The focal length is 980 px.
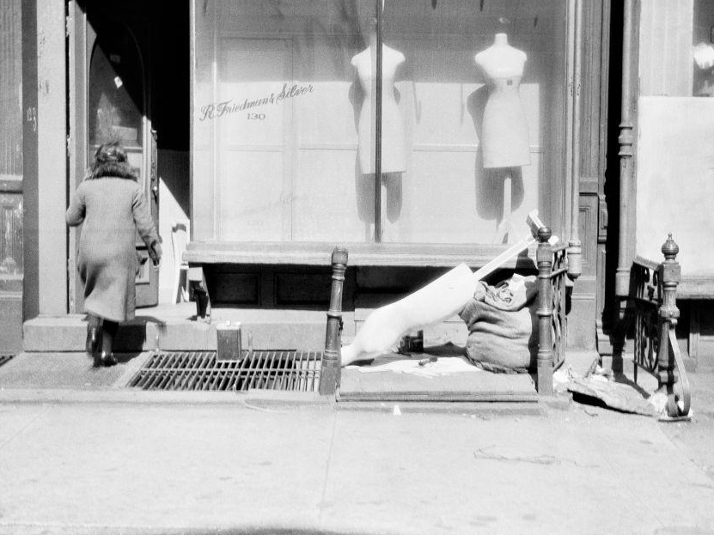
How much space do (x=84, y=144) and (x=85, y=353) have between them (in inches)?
78.6

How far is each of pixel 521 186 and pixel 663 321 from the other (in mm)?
2173

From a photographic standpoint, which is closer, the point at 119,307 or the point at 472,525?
the point at 472,525

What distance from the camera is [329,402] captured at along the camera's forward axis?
7.30 meters

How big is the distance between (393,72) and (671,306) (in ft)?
10.9

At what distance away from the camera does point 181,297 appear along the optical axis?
10.7 m

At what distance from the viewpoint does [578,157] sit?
8.55m

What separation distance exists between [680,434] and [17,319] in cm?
561

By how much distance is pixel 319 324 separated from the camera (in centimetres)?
880

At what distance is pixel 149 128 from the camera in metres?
9.99

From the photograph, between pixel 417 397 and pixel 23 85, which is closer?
pixel 417 397

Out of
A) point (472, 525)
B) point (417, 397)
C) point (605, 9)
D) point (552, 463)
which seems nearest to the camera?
point (472, 525)

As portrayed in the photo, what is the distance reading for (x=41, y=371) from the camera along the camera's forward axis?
27.0ft

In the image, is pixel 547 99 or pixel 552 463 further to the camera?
pixel 547 99

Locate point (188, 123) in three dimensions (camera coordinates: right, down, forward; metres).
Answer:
(-1.83, -1.57, 10.74)

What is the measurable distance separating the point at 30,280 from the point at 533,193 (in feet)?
15.2

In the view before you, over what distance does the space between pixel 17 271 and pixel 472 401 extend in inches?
167

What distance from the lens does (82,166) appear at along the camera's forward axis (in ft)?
30.6

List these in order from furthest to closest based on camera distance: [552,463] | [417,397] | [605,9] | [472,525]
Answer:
1. [605,9]
2. [417,397]
3. [552,463]
4. [472,525]

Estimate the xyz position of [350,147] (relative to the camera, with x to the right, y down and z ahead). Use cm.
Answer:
(-6, -110, 898)

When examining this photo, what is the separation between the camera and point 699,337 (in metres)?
8.60

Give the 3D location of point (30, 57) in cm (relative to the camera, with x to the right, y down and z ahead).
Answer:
(-294, -190, 893)

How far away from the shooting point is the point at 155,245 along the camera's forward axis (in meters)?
8.40
